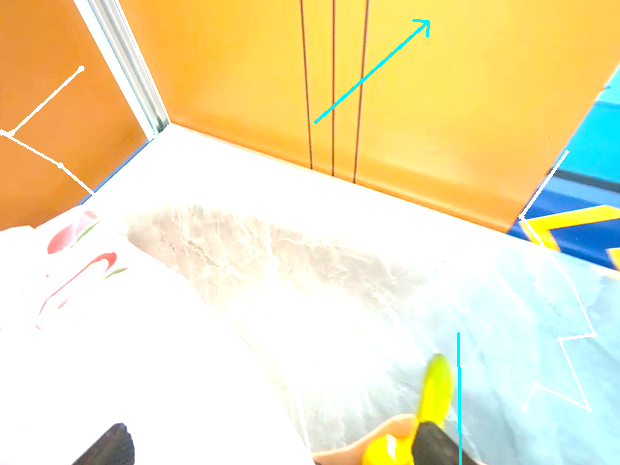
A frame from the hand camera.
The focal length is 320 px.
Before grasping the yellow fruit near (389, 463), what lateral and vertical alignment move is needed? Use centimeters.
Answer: right: 6.9 cm, then down: 10.8 cm
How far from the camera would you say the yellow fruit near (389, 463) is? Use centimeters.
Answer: 19.9 cm
